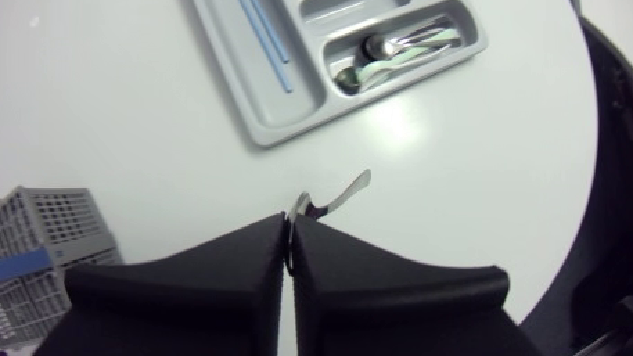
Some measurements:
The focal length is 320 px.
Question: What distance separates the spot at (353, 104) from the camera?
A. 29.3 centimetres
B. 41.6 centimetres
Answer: A. 29.3 centimetres

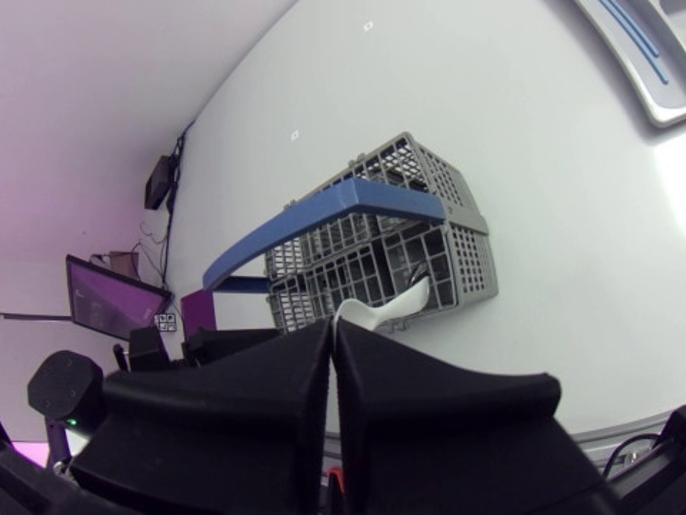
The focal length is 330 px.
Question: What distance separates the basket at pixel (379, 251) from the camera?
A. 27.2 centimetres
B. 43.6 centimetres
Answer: A. 27.2 centimetres

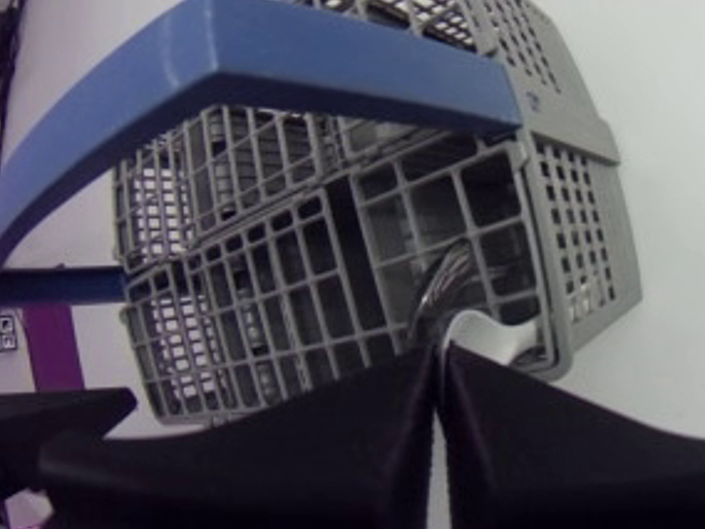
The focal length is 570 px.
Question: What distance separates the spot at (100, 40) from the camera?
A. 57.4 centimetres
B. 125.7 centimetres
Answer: A. 57.4 centimetres

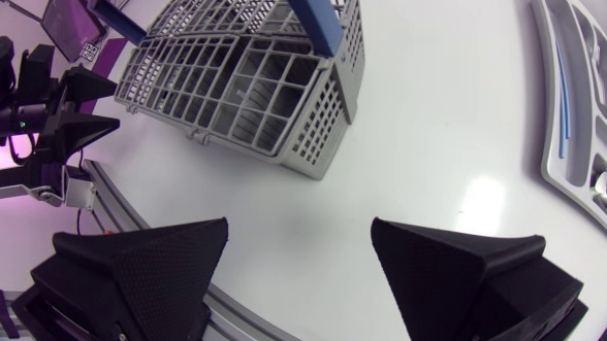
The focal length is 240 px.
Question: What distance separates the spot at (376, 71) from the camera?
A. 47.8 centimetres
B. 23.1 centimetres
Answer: B. 23.1 centimetres

